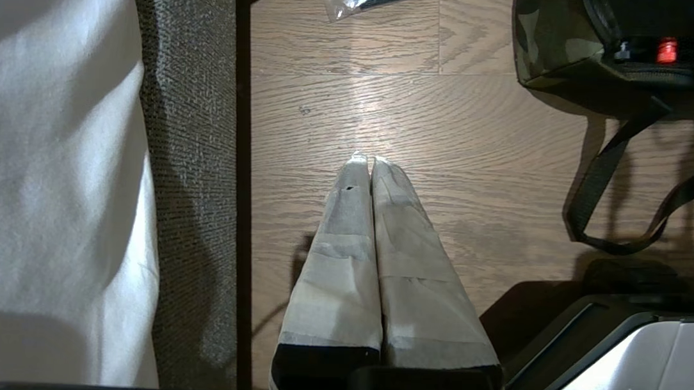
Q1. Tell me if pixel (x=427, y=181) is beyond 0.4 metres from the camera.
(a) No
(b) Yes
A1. (b) Yes

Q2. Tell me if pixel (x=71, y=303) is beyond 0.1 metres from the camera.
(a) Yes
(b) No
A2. (a) Yes

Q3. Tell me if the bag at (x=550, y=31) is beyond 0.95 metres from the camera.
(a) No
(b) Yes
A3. (a) No

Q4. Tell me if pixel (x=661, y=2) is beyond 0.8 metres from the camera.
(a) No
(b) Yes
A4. (a) No

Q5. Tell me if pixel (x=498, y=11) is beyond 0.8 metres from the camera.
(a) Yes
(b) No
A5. (b) No

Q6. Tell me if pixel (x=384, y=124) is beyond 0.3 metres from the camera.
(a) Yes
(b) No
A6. (a) Yes

